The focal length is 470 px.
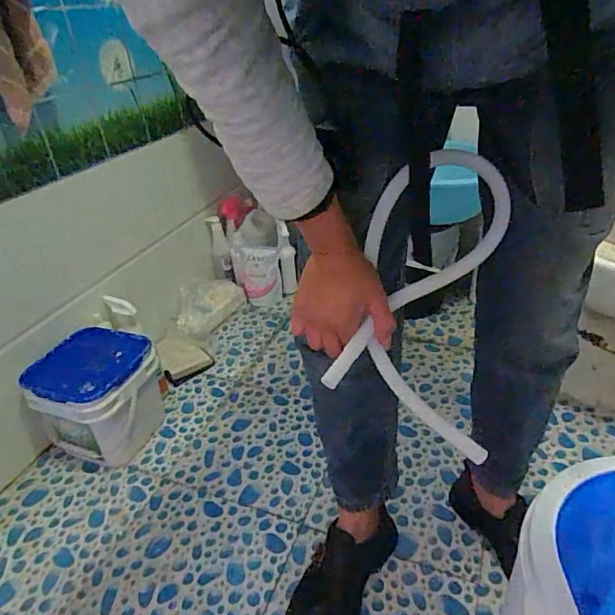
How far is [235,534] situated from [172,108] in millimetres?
1108

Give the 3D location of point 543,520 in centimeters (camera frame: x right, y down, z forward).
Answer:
(19.4, 17.4, 38.4)

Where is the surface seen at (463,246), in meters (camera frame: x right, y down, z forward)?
(0.175, -0.068, 0.523)

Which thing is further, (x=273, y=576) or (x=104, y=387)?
(x=104, y=387)

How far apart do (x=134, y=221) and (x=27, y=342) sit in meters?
0.421

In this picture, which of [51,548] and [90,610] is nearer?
[90,610]

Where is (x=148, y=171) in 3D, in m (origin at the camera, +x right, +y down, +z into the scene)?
(-0.441, -0.379, 1.300)

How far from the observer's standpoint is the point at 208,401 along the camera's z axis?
1154 mm

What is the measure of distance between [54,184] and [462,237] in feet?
3.070

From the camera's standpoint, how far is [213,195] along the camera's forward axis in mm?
1528

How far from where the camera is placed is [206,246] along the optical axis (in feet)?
4.955

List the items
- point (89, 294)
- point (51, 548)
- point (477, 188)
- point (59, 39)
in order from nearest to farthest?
point (477, 188) < point (51, 548) < point (59, 39) < point (89, 294)

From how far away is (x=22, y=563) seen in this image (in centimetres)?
83.7

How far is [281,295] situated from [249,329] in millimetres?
167

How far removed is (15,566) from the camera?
32.84 inches

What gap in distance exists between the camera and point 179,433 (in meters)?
1.074

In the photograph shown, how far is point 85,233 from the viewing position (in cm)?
113.9

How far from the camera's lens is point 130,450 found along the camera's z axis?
0.989 m

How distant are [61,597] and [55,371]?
0.413 m

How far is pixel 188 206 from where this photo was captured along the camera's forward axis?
4.733ft

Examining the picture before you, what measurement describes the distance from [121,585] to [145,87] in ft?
3.701

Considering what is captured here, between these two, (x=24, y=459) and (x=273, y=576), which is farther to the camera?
(x=24, y=459)

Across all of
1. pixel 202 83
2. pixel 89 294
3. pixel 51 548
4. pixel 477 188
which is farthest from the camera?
pixel 89 294
